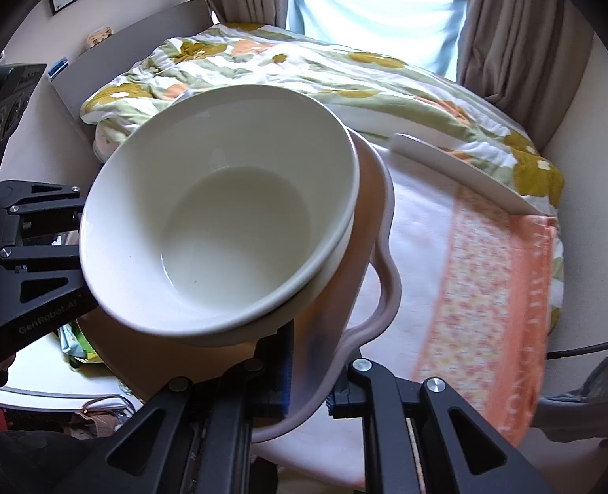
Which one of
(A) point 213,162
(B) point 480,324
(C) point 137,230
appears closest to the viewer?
(C) point 137,230

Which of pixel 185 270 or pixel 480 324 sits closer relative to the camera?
pixel 185 270

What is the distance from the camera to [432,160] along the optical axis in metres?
0.29

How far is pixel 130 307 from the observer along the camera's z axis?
3.09 inches

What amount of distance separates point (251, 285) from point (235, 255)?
1.9cm

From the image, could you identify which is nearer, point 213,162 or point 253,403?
point 253,403

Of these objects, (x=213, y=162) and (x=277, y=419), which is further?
(x=213, y=162)

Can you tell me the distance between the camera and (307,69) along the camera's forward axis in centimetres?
79.5

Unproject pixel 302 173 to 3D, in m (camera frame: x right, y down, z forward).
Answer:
(-0.001, -0.037, 0.120)

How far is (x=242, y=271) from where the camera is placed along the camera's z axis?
11.6 centimetres

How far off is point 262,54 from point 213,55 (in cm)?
25.7

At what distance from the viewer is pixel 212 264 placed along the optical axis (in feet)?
0.39

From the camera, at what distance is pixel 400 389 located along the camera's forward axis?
0.07m

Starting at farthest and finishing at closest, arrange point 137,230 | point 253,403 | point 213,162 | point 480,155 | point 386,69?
point 386,69 → point 480,155 → point 213,162 → point 137,230 → point 253,403

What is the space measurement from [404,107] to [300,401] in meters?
0.70

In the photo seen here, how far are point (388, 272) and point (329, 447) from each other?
18.8 centimetres

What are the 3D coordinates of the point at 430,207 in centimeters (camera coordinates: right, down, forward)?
(16.1, -5.1, 28.0)

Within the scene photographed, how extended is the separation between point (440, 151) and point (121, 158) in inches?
13.58

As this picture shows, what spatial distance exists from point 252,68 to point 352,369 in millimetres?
1124

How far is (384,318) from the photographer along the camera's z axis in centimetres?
8.1

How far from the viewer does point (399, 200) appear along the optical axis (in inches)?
11.17

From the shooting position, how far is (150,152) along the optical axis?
11.1 cm

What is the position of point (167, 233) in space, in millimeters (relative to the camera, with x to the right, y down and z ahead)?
(-81, -9, 128)
